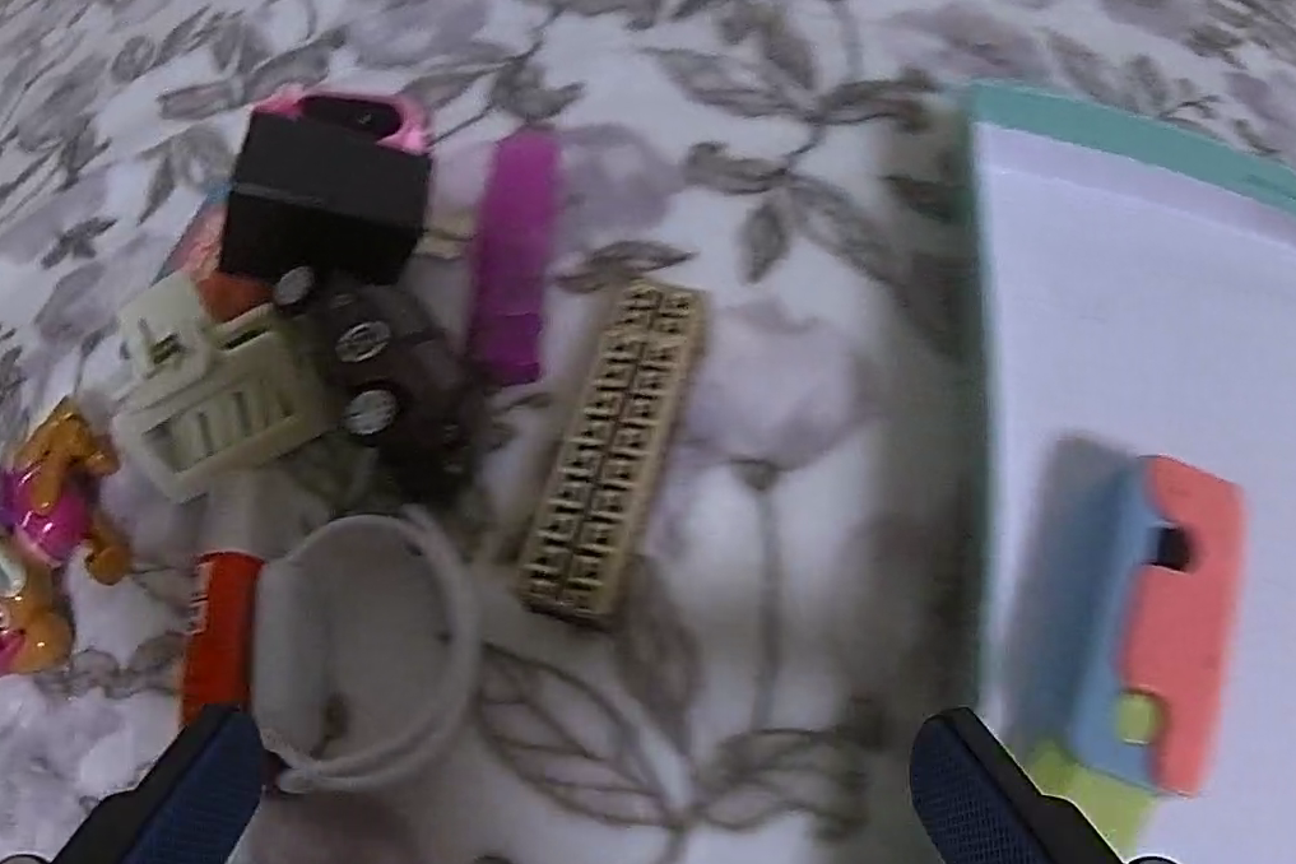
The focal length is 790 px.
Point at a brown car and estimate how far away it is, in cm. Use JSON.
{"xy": [400, 374], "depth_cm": 16.0}
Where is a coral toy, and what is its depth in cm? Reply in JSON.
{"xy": [1176, 602], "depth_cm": 12.3}
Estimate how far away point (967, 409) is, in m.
0.170
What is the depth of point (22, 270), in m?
0.247
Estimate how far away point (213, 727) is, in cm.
9.4
